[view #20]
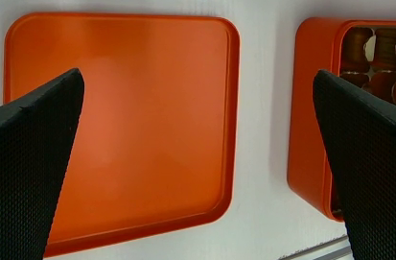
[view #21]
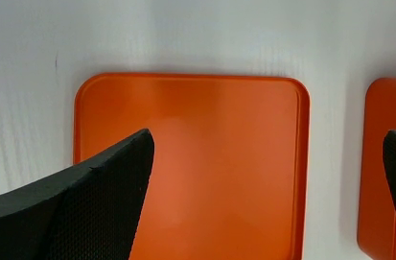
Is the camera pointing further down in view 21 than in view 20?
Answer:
no
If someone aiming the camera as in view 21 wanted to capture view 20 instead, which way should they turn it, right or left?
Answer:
right
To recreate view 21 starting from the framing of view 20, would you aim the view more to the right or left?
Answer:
left
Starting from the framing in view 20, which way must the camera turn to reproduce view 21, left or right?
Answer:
left
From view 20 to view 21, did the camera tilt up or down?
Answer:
up
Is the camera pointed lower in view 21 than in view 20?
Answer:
no
